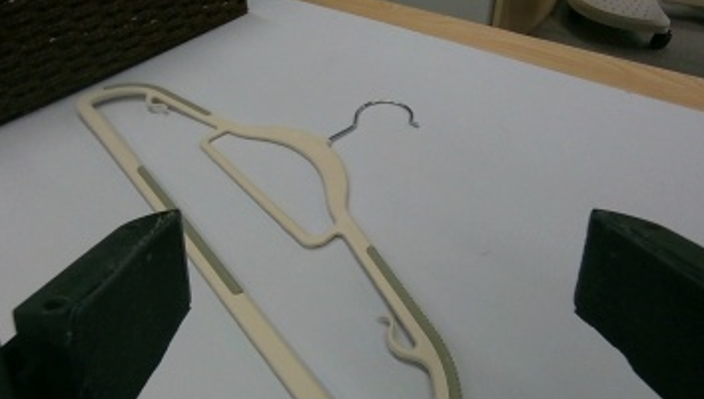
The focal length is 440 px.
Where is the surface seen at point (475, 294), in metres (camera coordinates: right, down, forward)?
(0.067, 0.051, 0.235)

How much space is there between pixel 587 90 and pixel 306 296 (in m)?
0.292

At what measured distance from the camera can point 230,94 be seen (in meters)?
0.394

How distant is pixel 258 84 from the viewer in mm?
405

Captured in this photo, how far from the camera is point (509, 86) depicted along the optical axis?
37.7cm

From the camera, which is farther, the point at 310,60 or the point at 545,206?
the point at 310,60

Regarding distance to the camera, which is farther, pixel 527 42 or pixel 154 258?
pixel 527 42

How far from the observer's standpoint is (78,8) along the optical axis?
1.252 feet

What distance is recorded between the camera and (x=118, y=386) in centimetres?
6.6

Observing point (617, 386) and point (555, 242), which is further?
point (555, 242)

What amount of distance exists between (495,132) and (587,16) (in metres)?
1.844

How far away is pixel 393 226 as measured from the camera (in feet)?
0.893

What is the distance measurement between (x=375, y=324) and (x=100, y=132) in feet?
0.946

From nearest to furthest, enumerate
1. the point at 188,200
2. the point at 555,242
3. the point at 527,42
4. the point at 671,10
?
the point at 555,242 < the point at 188,200 < the point at 527,42 < the point at 671,10

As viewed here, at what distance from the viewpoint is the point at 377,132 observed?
0.341 m

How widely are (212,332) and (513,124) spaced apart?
0.262 meters

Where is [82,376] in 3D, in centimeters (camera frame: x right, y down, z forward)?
(-3.7, 2.4, 5.8)

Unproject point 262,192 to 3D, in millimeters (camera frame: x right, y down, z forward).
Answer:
(-62, -5, 301)

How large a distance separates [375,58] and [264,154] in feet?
0.550

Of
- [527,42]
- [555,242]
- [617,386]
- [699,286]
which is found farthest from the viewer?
[527,42]

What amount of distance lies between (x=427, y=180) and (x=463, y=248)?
2.42 inches

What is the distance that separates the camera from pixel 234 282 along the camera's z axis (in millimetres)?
249

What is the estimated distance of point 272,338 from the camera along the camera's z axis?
0.223 metres
